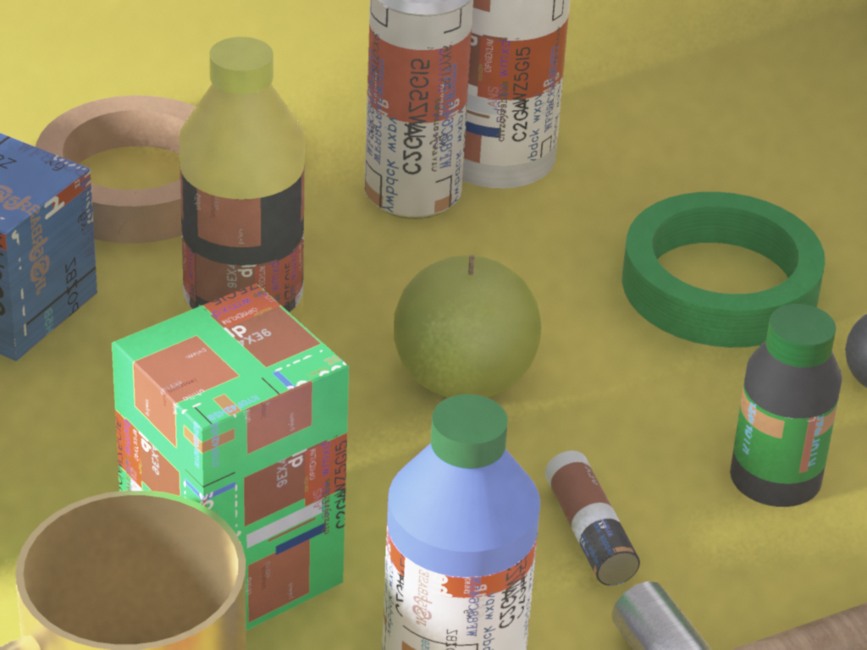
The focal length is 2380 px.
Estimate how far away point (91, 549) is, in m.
0.98
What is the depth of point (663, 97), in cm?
139.0
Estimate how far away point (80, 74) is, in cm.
138.2
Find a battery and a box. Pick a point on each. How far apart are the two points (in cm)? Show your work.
Battery: pixel (592, 518), depth: about 107.6 cm
Box: pixel (243, 437), depth: about 96.8 cm
Offset in the image plane: about 15.5 cm
Depth offset = 107.6 - 96.8 = 10.8 cm
Straight-line distance = sqrt(offset in the image plane^2 + depth offset^2) = sqrt(15.5^2 + 10.8^2) = 18.9 cm
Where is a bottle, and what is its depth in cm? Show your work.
Location: (461, 537)
Opposite edges: (388, 520), (537, 526)
Size in pixels = sqrt((537 - 388)^2 + (526 - 520)^2) = 149 px
True size: about 6.0 cm
Distance = focal length * true size / size in pixels = 2380 * 6.0 / 149 = 95.8 cm
